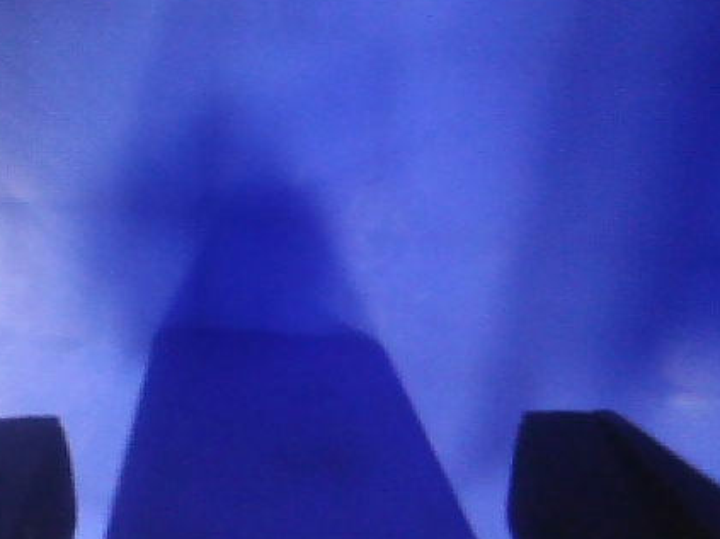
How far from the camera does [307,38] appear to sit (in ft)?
0.513

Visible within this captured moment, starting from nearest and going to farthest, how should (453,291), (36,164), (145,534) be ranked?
(145,534) < (36,164) < (453,291)

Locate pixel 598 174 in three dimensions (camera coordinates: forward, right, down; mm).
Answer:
(175, 48, -19)

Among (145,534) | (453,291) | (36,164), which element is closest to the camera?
(145,534)

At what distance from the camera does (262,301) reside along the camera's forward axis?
171mm

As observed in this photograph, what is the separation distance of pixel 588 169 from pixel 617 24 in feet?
0.092

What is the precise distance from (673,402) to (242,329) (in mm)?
97

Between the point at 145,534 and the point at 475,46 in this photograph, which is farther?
the point at 475,46

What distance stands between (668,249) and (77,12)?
0.127 metres

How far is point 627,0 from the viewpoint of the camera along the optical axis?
0.544 ft

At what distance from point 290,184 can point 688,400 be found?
10.1 cm

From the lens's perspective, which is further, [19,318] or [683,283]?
[683,283]

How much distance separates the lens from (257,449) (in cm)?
11.6

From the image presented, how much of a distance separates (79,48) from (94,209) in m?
0.030

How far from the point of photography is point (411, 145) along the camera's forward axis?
167 millimetres

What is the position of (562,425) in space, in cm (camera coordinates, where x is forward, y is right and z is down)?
(10.7, 2.4, 1.9)

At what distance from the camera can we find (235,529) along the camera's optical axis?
0.310 feet

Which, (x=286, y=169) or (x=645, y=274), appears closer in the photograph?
(x=286, y=169)

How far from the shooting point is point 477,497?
0.193m

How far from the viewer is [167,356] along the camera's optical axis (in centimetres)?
16.6

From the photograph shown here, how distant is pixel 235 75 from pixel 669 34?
0.084 metres

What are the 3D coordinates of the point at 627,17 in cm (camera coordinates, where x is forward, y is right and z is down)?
(16.7, 5.1, -4.8)

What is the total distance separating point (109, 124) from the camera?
0.154m
